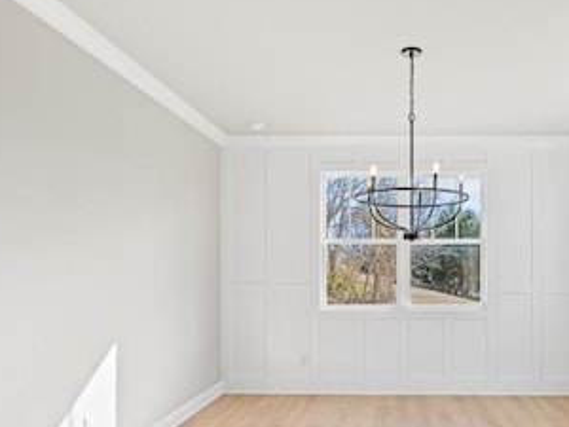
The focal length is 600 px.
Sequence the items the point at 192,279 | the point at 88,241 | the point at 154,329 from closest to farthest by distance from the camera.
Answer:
1. the point at 88,241
2. the point at 154,329
3. the point at 192,279

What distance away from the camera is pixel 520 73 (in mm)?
3933

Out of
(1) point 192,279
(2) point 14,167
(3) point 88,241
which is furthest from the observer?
(1) point 192,279

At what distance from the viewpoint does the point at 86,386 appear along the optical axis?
11.6 feet

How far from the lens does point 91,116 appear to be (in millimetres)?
3782

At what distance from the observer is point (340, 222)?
20.1ft

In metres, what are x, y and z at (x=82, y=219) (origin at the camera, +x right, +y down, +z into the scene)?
(-1.09, 0.05, 3.61)

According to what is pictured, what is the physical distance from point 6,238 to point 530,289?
4518mm

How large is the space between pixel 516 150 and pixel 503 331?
5.92ft

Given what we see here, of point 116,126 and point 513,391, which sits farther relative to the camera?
point 513,391

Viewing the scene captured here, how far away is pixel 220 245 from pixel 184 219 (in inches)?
39.5

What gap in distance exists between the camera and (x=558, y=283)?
551 centimetres

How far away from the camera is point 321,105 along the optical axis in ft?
16.3

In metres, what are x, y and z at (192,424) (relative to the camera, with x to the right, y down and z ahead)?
(-0.72, 1.71, 4.87)

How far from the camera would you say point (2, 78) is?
3.02 m

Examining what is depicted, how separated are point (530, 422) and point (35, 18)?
424cm

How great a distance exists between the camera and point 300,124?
5.63 metres

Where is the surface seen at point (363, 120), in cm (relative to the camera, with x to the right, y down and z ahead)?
(72, -81, 538)

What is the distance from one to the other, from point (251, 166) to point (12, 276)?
11.4 feet

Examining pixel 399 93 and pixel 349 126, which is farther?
pixel 349 126

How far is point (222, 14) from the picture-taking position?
3.39m

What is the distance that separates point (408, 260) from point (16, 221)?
3.85 m

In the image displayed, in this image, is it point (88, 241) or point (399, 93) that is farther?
point (399, 93)
